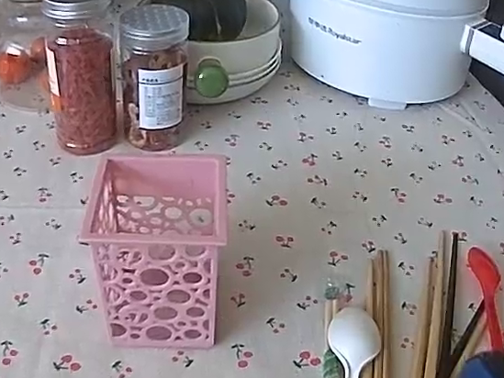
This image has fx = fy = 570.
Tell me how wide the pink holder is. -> 6.8 cm
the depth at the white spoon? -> 33.8 cm
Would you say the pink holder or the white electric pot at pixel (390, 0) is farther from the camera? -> the white electric pot
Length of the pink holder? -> 11.9 cm
